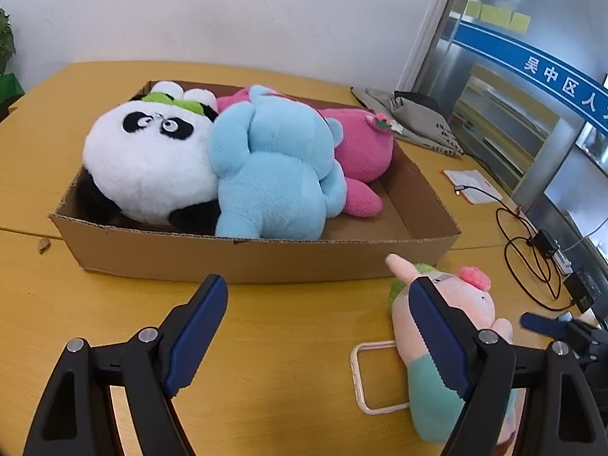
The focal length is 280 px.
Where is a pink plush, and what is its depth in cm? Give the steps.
Location: (365, 150)
Edge pixels: (352, 108), (377, 213)
Size in the image = sqrt((377 - 352)^2 + (213 - 108)^2) = 108 px
True size ≈ 15.8 cm
Depth = focal length * true size / size in the image = 280 * 15.8 / 108 = 41.0 cm
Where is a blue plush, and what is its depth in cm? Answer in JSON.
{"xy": [281, 183], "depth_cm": 25.3}
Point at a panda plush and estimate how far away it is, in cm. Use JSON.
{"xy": [148, 169], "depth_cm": 20.4}
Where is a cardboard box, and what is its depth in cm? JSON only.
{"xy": [415, 226], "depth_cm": 39.5}
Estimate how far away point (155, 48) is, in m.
0.717
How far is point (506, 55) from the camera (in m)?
0.667
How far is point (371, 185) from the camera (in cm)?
47.2
